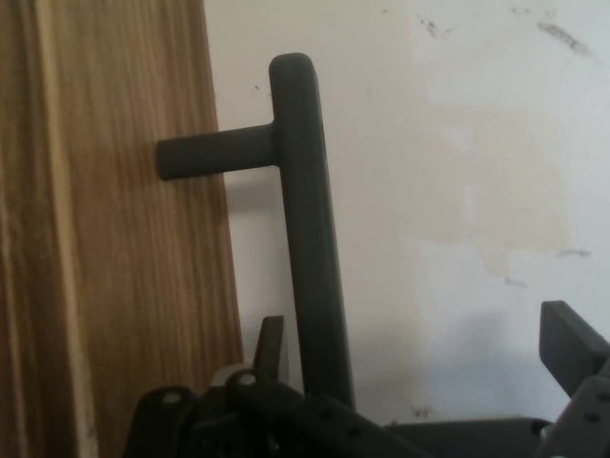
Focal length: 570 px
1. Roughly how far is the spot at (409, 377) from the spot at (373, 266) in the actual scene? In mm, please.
50
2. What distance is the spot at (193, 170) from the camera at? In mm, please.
201
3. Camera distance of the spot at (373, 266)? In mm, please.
251
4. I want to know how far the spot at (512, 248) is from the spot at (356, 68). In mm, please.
102
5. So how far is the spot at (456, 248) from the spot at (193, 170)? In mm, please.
115
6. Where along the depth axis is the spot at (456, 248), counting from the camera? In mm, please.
244
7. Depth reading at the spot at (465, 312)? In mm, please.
244
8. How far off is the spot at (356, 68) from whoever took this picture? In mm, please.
254
